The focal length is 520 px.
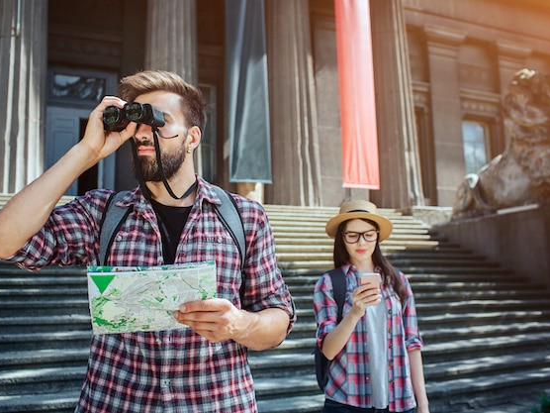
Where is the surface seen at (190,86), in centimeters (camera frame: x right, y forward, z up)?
(-33, 204, 47)

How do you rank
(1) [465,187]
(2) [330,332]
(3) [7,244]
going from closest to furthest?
(3) [7,244]
(2) [330,332]
(1) [465,187]

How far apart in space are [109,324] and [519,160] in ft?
31.8

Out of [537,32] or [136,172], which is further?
[537,32]

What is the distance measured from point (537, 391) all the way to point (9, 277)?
22.3 feet

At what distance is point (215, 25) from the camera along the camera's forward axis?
17.5 m

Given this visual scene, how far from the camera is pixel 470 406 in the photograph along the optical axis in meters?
5.63

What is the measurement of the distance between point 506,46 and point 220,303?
2269 centimetres

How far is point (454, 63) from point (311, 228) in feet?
42.0

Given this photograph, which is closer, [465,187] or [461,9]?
[465,187]

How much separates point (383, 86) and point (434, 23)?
6.09 m

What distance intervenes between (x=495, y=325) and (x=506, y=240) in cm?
311

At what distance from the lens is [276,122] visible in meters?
14.4

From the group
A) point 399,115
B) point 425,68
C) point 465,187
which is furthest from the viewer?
point 425,68

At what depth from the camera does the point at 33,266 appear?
179cm

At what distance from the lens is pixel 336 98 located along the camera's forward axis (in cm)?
1800

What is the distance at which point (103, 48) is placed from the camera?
52.8ft

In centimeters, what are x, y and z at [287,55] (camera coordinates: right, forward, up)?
(35, 1458, 422)

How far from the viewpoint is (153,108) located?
181 cm

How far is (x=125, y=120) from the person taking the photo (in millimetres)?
1773

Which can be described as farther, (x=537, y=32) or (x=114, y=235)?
(x=537, y=32)

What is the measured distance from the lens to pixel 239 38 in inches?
506

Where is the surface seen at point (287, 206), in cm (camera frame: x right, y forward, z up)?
(31, 1286, 0)
